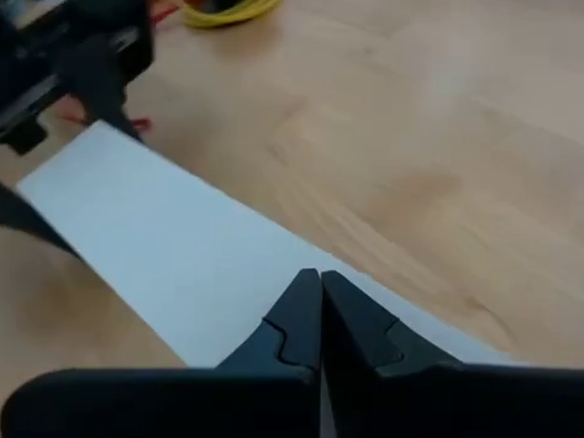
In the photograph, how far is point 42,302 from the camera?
0.178m

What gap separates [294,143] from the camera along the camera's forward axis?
18.5 cm

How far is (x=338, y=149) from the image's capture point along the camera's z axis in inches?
6.97

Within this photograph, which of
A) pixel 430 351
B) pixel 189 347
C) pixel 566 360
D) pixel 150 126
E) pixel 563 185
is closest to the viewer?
pixel 430 351

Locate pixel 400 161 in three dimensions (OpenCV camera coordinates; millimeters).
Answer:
(44, -24, 166)

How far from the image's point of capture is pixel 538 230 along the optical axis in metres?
0.138

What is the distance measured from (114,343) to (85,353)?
1.3 centimetres

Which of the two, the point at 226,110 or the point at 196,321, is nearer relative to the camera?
the point at 196,321

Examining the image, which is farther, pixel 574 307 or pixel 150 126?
pixel 150 126

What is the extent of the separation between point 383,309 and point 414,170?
95 mm

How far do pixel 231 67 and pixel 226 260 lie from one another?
155 millimetres

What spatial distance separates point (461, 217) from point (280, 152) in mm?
82

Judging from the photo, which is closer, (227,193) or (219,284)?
(219,284)

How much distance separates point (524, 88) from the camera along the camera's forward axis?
0.168 meters

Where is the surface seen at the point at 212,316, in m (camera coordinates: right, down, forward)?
(-0.020, 0.024, 0.098)

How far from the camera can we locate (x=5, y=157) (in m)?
0.240

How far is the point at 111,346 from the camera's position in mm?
158

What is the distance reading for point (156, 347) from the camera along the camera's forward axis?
0.153m

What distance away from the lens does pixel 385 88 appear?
18.8cm

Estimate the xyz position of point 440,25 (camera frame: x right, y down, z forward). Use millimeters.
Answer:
(73, -95, 199)

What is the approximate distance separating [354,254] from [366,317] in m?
0.077

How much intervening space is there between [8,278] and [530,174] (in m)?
0.236

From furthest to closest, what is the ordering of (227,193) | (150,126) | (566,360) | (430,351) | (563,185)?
(150,126) → (227,193) → (563,185) → (566,360) → (430,351)
